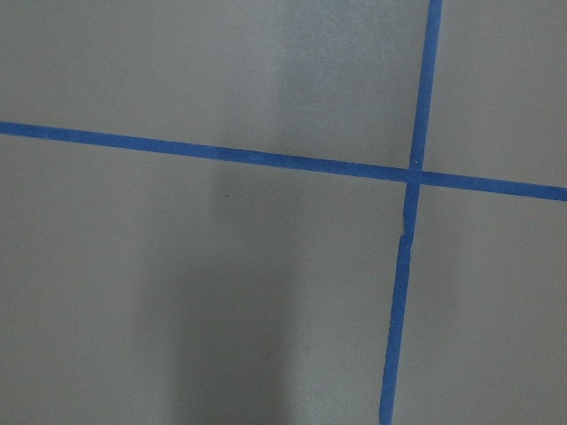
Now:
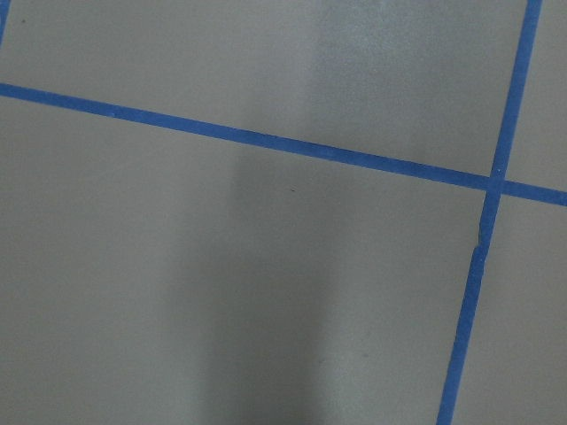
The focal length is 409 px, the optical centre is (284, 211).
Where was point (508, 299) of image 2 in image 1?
[435, 282]
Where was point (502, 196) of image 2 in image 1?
[421, 185]
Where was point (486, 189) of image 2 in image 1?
[407, 181]
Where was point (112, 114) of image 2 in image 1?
[46, 135]
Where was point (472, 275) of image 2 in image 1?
[401, 262]
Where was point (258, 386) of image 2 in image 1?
[208, 388]
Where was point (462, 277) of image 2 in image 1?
[391, 265]
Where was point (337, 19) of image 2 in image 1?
[257, 32]
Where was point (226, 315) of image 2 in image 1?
[172, 322]
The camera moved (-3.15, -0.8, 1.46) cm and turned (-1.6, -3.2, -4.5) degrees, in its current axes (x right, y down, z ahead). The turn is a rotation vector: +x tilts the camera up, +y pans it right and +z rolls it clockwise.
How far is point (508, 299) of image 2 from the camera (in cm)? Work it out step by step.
Match in image 1: (435, 282)
Lens distortion: small
With the camera's turn undone = (435, 282) rotated by (1.6, 3.2, 4.5) degrees = (455, 284)
Shift in x = 455 - 508 = -53 px
Pixels from centre = 455 - 284 = 171 px
Depth = (focal length * move right - pixels from centre * move ahead) / shift = (409 * (-3.15) - 171 * 1.46) / (-53) = (-1288.35 - 249.66) / (-53) = -1538.01 / (-53) = 29.0 cm
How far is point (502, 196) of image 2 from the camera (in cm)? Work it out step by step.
Match in image 1: (421, 185)
Lens distortion: small
With the camera's turn undone = (421, 185) rotated by (1.6, 3.2, 4.5) degrees = (449, 185)
Shift in x = 449 - 502 = -53 px
Pixels from centre = 449 - 284 = 165 px
Depth = (focal length * move right - pixels from centre * move ahead) / shift = (409 * (-3.15) - 165 * 1.46) / (-53) = (-1288.35 - 240.9) / (-53) = -1529.25 / (-53) = 28.9 cm
